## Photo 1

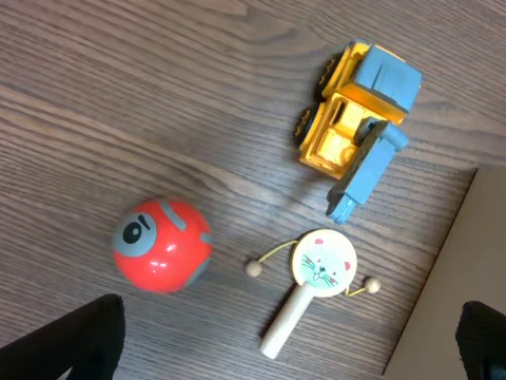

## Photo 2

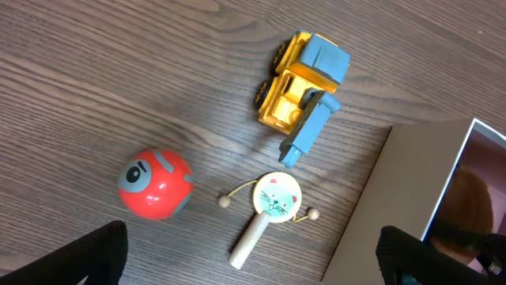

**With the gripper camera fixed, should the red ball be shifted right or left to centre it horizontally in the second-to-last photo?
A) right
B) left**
A

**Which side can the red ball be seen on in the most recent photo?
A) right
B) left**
B

